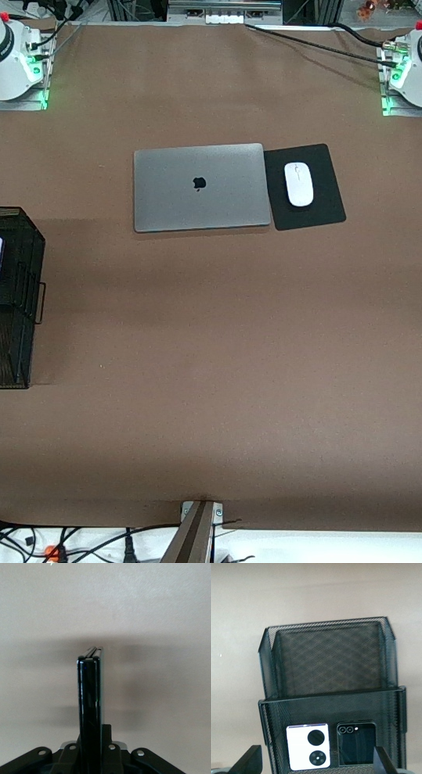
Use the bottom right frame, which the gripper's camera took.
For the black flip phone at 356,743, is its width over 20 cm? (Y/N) N
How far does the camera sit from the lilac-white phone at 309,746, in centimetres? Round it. 34 cm
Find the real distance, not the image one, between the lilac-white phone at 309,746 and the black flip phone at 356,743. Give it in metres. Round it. 0.09 m
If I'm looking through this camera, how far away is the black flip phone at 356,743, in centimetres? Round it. 34 cm
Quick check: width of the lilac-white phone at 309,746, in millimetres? 76 mm
